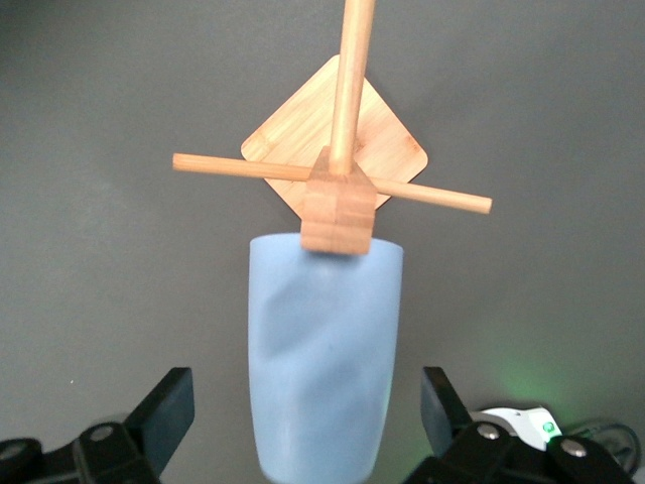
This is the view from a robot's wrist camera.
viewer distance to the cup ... 6.2 inches.
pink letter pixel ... Not in this picture.
